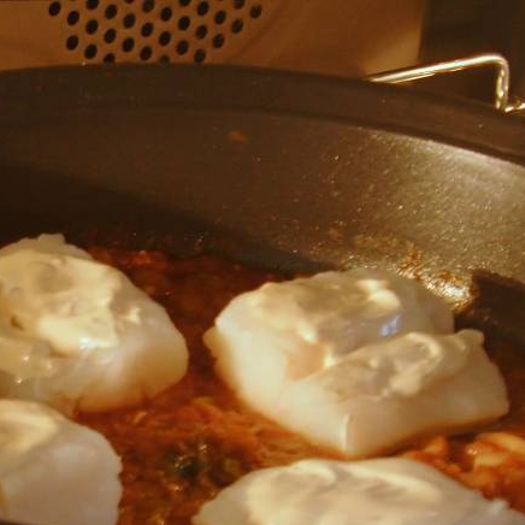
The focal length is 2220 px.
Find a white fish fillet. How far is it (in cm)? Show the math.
Pixel: (351, 508)
Endpoints: (199, 511), (524, 515)
Apparent span = √((524 − 199)² + (515 − 511)²) = 325 px
Physical span ≈ 8.0 cm
Distance from the camera = focal length × physical span / apparent span = 2220 × 8.0 / 325 = 54.6 cm
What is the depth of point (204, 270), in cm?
67.5
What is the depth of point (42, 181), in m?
0.665
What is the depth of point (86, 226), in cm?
67.8
